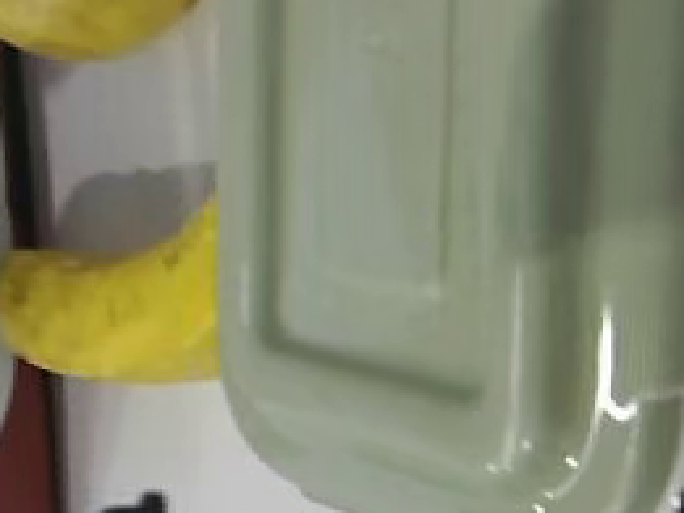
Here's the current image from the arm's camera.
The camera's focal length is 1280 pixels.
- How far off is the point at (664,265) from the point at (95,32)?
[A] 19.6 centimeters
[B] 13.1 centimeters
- A
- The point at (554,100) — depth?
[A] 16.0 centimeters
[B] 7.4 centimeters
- A
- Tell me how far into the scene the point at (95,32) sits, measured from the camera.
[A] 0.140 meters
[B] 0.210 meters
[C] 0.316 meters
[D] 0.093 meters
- C
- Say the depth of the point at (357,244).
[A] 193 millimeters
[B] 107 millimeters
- A
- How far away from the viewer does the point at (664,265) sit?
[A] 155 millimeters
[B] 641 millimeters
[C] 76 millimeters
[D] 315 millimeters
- A
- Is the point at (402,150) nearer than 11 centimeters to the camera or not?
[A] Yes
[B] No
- B
